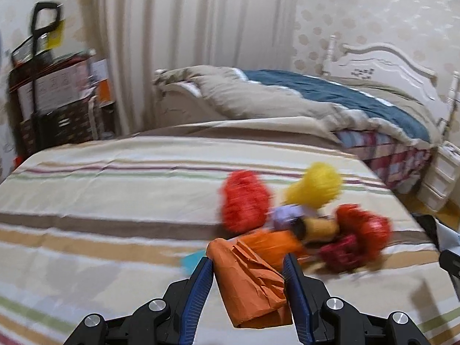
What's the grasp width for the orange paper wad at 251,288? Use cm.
About 3cm across.
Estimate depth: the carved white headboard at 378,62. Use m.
Estimated at 1.68m.
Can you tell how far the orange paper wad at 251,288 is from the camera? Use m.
Roughly 0.10m from the viewpoint.
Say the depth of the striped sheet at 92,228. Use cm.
Maybe 22cm.
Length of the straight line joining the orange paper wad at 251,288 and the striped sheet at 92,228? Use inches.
Somewhere around 8in.
